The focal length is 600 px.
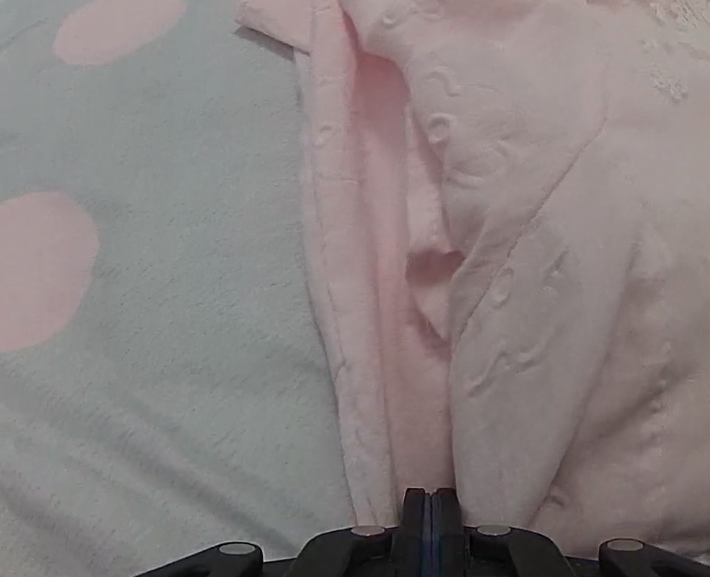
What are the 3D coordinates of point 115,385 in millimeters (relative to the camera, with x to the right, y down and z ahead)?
(-77, 29, 181)

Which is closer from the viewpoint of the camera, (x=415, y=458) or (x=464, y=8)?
(x=415, y=458)

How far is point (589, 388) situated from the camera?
12.1 cm

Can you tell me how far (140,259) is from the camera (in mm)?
205

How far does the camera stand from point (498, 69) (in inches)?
6.15

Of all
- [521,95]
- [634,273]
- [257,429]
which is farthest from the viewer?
[257,429]

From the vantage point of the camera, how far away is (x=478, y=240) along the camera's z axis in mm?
139

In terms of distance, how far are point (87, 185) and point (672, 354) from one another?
0.703 ft

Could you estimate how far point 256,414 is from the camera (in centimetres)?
17.5

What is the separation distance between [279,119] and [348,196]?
0.291 ft

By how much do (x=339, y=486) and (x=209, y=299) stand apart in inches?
2.95

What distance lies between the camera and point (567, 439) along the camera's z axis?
0.402ft

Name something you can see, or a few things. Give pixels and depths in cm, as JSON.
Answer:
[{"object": "pink garment", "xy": [629, 224], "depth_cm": 12.8}]

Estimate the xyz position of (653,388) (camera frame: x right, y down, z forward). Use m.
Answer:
(0.067, 0.022, 0.124)

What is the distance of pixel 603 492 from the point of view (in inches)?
4.94

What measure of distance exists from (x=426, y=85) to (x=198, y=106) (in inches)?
4.86

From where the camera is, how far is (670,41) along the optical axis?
171 millimetres

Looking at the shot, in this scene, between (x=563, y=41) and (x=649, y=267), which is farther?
(x=563, y=41)
